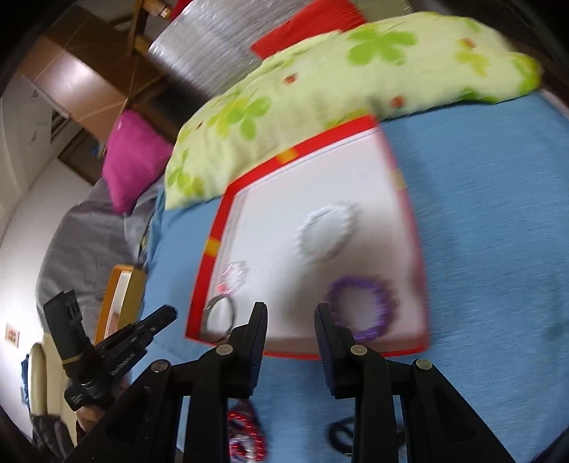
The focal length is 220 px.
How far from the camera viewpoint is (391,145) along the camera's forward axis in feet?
0.73

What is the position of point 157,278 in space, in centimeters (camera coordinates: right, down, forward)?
(-33.1, 6.8, 47.9)

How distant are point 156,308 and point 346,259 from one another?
42.5 cm

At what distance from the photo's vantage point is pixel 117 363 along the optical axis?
13.2cm

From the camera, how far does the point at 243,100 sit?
0.28 meters

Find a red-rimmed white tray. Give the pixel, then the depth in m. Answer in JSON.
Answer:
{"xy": [209, 246], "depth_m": 0.314}

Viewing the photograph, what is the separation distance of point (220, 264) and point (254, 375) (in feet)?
0.83

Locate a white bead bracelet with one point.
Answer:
(329, 232)

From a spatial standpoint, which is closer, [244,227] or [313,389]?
[313,389]

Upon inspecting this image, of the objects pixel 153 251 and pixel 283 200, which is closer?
pixel 283 200

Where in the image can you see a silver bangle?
(220, 315)

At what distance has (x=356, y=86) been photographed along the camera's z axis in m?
0.20

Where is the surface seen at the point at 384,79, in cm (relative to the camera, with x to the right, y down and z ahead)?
(11.5, -20.5, 18.2)

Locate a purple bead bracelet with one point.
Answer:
(361, 306)

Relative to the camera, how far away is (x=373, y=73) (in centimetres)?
18.2

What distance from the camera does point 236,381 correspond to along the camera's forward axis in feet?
0.23

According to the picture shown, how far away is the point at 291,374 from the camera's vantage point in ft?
0.57

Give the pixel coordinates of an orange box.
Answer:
[120,303]

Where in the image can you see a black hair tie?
[343,433]

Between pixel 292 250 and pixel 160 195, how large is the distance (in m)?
0.61

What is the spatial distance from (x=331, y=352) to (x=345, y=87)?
0.911 ft

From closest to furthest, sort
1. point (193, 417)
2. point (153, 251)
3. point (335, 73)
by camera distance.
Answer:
point (193, 417), point (335, 73), point (153, 251)

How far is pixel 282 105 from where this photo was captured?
25.3 centimetres
